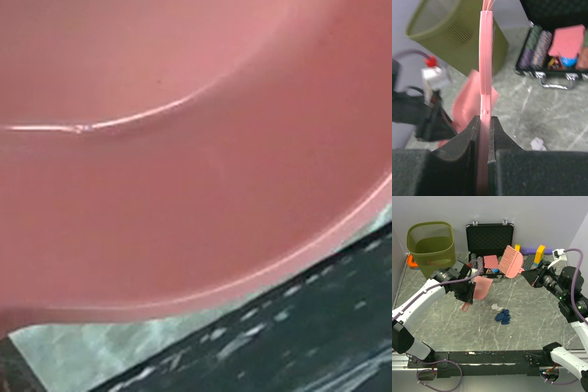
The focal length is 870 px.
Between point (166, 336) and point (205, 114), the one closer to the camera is point (205, 114).
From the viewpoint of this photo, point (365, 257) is 433mm away.
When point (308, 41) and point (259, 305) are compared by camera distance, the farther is point (259, 305).
